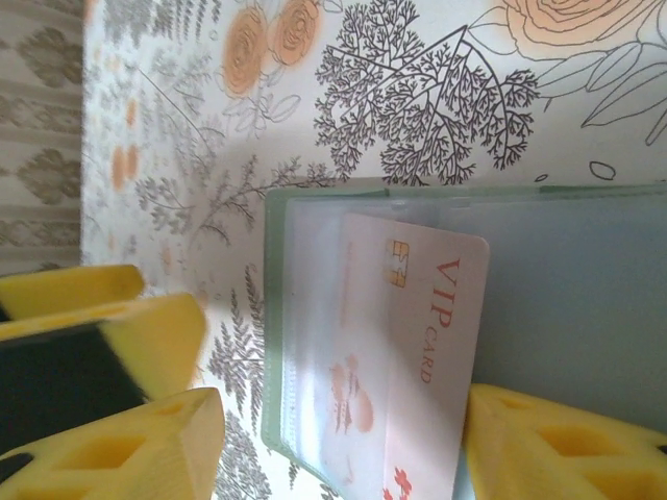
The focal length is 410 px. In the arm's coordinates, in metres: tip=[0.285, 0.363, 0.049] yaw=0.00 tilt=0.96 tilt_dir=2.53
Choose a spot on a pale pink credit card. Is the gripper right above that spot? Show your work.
Pale pink credit card: pixel (417, 313)
Spot straight below the gripper: (393, 389)
Error right in the picture ≈ 0.010 m
Error up in the picture ≈ 0.020 m
Picture right, in the arm's axes = (cos(yaw), sin(yaw)) = (cos(0.00), sin(0.00)) = (1.000, 0.000)
Picture up, in the arm's axes = (-sin(yaw), cos(yaw)) = (0.000, 1.000)
Move = error right × picture right + error up × picture up = 0.010 × (1.000, 0.000) + 0.020 × (0.000, 1.000) = (0.010, 0.020) m
Goal = tip + move = (0.285, 0.363) + (0.010, 0.020) = (0.295, 0.383) m
Distance to move = √(0.010² + 0.020²) = 0.022 m
Lined up (within 0.02 m)? 0.022 ≥ 0.02, so no
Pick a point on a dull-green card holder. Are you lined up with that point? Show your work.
Dull-green card holder: pixel (584, 302)
Spot straight below the gripper: (393, 389)
Error right in the picture ≈ 0.041 m
Error up in the picture ≈ 0.023 m
Picture right, in the arm's axes = (cos(yaw), sin(yaw)) = (cos(0.00), sin(0.00)) = (1.000, 0.000)
Picture up, in the arm's axes = (-sin(yaw), cos(yaw)) = (0.000, 1.000)
Move = error right × picture right + error up × picture up = 0.041 × (1.000, 0.000) + 0.023 × (0.000, 1.000) = (0.041, 0.023) m
Goal = tip + move = (0.285, 0.363) + (0.041, 0.023) = (0.326, 0.386) m
Distance to move = √(0.041² + 0.023²) = 0.047 m
Lined up (within 0.02 m)? 0.047 ≥ 0.02, so no
